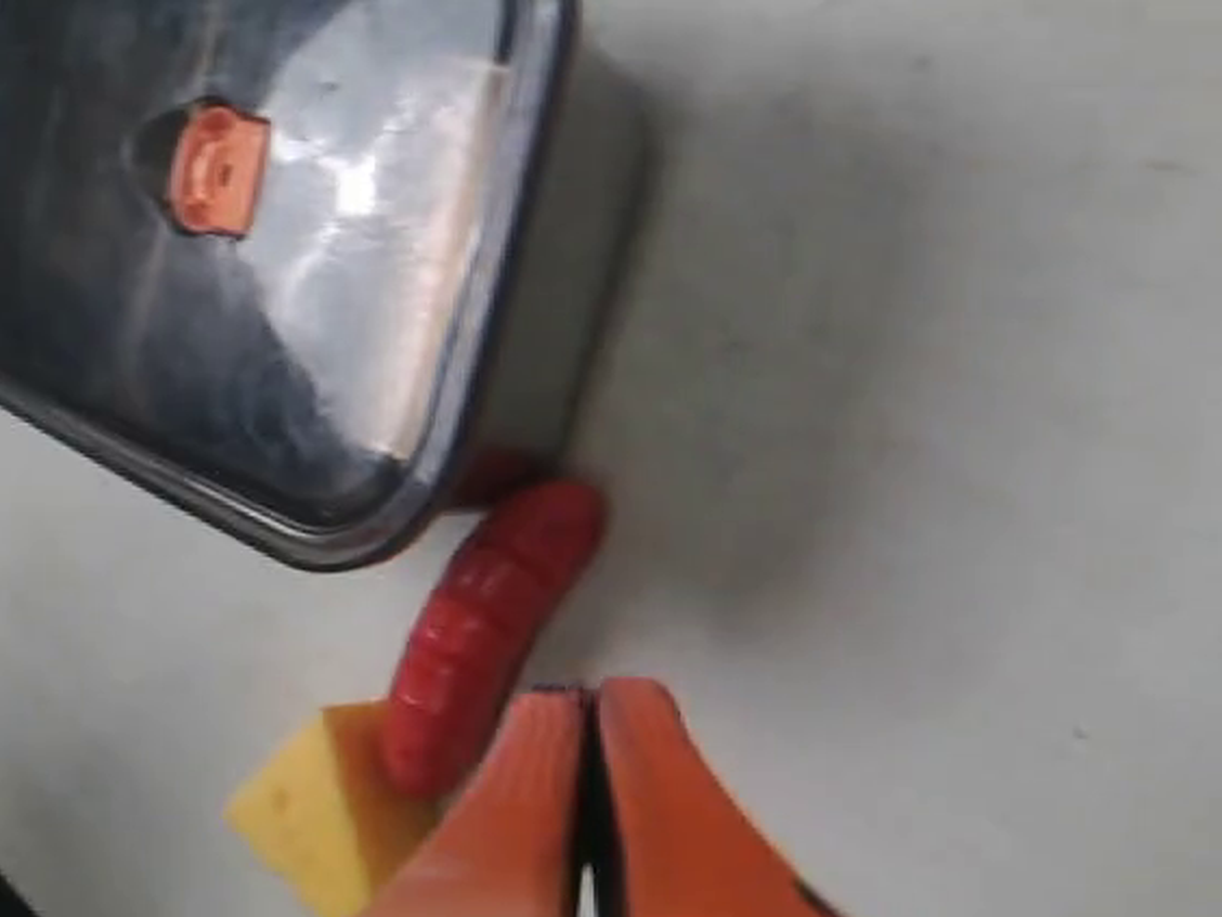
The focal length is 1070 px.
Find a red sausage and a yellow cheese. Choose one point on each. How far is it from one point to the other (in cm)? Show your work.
Red sausage: at (516, 569), depth ≈ 26.6 cm
Yellow cheese: at (323, 818), depth ≈ 28.5 cm
Offset across the image ≈ 8.6 cm
Depth offset = 28.5 − 26.6 = 1.9 cm
Straight-line distance = √(offset across the image² + depth offset²) = √(8.6² + 1.9²) = 8.8 cm
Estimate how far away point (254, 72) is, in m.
0.25
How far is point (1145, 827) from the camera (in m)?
0.21
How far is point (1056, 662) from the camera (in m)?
0.22
